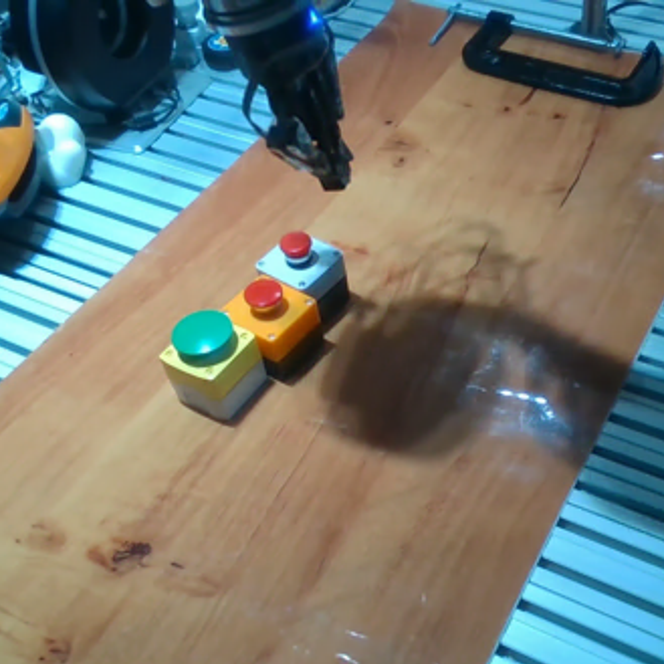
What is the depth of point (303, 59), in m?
0.73
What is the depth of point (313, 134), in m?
0.79
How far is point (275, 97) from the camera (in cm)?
74.5
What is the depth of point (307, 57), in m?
0.73
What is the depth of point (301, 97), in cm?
76.1
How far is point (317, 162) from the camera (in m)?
0.79
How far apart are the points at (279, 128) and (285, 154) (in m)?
0.03
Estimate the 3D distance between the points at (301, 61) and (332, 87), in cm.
9.5
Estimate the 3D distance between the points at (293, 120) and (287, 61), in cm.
5.2
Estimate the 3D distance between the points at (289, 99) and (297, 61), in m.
0.03
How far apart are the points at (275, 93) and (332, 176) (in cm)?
10.3
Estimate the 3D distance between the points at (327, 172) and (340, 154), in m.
0.03
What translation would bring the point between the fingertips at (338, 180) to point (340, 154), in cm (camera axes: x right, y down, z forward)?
0.4, -2.0, -1.7
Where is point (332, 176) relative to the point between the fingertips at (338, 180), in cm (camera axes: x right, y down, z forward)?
-0.2, 0.2, -2.7
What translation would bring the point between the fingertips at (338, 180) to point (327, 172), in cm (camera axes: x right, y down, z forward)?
-0.5, -0.1, -3.2
